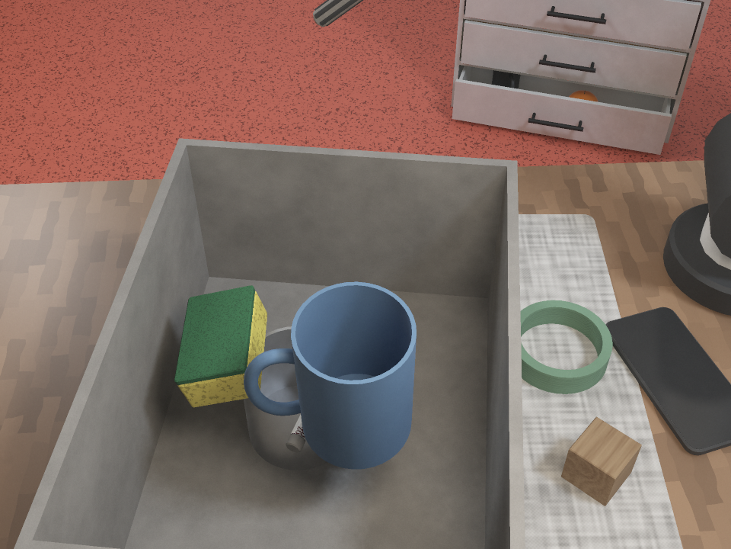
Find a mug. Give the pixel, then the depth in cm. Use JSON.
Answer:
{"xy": [348, 350], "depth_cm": 68.7}

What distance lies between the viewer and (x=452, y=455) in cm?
78.0

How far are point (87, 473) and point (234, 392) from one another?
0.425 feet

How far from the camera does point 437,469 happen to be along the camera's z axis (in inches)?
30.32

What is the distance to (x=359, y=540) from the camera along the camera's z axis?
0.724 metres

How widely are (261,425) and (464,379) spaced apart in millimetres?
203

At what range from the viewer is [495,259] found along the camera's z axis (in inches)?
33.31

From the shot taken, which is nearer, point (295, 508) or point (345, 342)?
point (345, 342)

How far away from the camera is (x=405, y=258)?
880 millimetres

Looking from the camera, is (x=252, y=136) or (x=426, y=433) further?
(x=252, y=136)

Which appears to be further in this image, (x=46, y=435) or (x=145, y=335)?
(x=46, y=435)

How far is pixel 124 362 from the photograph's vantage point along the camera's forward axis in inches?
26.97

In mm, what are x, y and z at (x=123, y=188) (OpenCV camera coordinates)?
(-272, -96, 1028)

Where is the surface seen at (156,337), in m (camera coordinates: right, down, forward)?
(-0.174, 0.052, 0.762)

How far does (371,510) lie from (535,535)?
133mm

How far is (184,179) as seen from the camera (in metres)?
0.811

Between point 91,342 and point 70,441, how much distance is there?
0.957 ft

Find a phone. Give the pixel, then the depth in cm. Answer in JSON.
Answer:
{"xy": [676, 377], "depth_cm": 83.2}

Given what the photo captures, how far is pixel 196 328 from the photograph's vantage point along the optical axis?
73.2 cm
